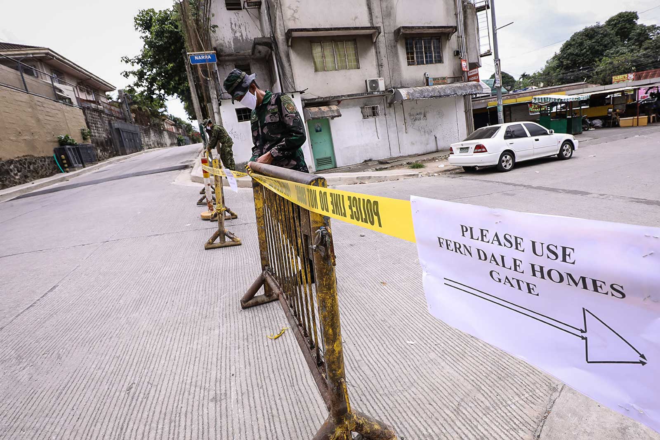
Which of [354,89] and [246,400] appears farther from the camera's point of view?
[354,89]

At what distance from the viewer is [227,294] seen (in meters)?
3.46

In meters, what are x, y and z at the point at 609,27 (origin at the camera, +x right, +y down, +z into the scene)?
(42.17, -29.08, 51.09)

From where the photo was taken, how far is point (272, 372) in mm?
2236

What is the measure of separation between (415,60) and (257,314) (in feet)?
58.5

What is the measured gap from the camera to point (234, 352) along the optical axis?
2.49 m

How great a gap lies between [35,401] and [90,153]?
25902 millimetres

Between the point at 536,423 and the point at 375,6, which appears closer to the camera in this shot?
the point at 536,423

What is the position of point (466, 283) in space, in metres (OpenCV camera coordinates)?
(0.45, 0.21, 1.12)

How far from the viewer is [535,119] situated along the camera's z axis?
29.4 meters

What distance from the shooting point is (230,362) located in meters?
2.38

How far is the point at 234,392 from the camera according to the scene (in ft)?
6.85

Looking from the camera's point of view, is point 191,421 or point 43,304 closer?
point 191,421

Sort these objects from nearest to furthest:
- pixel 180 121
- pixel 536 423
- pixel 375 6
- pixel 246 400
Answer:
pixel 536 423, pixel 246 400, pixel 375 6, pixel 180 121

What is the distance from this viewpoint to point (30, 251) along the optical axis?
5.43 meters

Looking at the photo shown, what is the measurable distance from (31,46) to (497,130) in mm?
32473

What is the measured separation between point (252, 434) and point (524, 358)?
1.43m

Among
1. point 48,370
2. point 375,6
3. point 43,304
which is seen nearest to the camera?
point 48,370

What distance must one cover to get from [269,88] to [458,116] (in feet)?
34.7

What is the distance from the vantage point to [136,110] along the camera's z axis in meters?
42.5

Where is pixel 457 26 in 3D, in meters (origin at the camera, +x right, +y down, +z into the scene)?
(6.70, -10.21, 17.86)

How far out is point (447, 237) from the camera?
1.12 meters

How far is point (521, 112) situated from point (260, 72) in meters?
25.5
